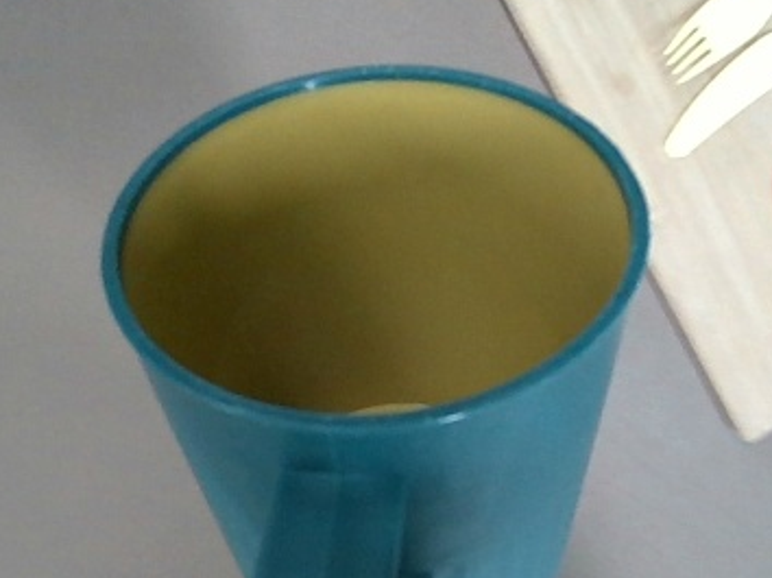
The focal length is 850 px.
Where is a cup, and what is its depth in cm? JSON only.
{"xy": [374, 267], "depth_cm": 17.7}
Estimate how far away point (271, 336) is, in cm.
17.8
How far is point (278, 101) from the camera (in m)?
0.150
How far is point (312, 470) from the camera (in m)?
0.122
